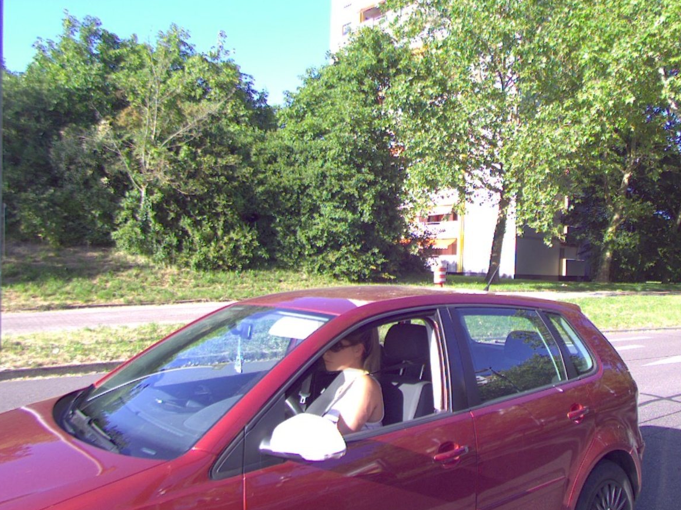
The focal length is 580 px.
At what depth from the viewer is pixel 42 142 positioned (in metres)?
22.0

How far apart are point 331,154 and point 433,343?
19433mm

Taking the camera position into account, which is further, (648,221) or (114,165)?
(648,221)

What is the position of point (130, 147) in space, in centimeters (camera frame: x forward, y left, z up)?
(2147, 736, 366)

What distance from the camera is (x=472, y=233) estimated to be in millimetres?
47248

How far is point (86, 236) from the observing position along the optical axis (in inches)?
787

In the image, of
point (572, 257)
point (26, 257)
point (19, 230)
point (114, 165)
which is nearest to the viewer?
point (26, 257)

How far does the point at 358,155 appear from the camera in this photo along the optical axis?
76.5 feet

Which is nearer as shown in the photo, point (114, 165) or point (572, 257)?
point (114, 165)

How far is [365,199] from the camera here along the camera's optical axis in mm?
23027

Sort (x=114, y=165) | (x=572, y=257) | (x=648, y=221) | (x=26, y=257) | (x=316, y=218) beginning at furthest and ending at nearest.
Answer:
(x=572, y=257) > (x=648, y=221) > (x=316, y=218) > (x=114, y=165) > (x=26, y=257)

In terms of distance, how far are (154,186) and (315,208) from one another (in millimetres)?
5916

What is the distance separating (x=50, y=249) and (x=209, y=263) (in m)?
4.79

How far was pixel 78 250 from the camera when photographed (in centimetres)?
1952

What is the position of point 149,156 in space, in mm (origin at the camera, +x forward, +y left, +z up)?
(20085, 6284, 3128)

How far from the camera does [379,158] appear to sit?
77.1 feet

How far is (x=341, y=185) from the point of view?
22.9 metres

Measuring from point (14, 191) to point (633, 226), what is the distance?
3835 centimetres

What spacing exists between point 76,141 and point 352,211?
33.2 ft

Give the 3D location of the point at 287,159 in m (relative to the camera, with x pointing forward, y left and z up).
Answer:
(23.28, 2.06, 3.60)

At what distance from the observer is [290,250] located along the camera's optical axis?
2227 centimetres

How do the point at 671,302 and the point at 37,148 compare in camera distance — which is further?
the point at 37,148

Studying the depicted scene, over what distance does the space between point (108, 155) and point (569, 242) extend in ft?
106
